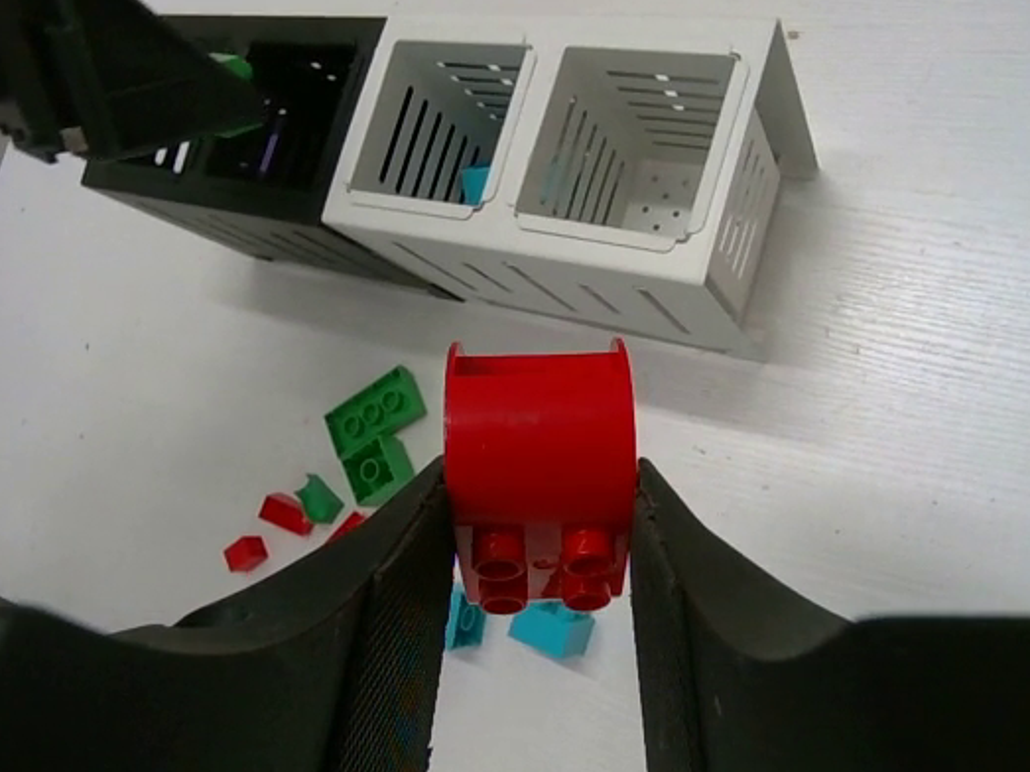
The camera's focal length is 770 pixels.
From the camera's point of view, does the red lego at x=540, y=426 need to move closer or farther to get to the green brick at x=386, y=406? farther
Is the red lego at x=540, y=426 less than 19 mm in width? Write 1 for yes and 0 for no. 0
